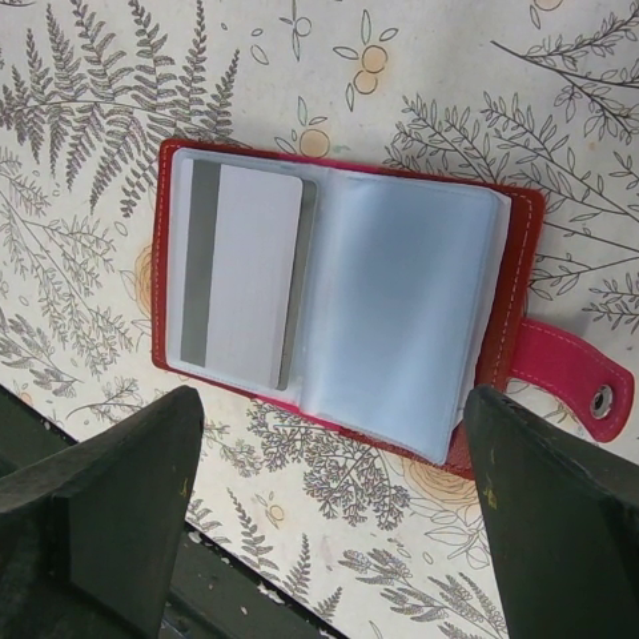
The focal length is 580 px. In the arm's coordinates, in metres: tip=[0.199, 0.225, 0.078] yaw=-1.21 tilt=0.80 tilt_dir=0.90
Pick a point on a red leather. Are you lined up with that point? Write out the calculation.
Red leather: pixel (555, 362)
Spot straight below the gripper: (415, 346)
Error right in the image ~ 0.045 m
Error up in the image ~ -0.002 m
Image right, in the arm's axes = (cos(yaw), sin(yaw)) = (cos(-1.21), sin(-1.21)) = (0.353, -0.936)
Image up, in the arm's axes = (-sin(yaw), cos(yaw)) = (0.936, 0.353)
Move = error right * image right + error up * image up = 0.045 * (0.353, -0.936) + (-0.002) * (0.936, 0.353) = (0.014, -0.043) m
New position = tip + move = (0.199, 0.225) + (0.014, -0.043) = (0.213, 0.182) m
Distance to move = sqrt(0.014**2 + (-0.043)**2) = 0.045 m
Lined up (within 0.02 m)? 0.045 >= 0.02, so no
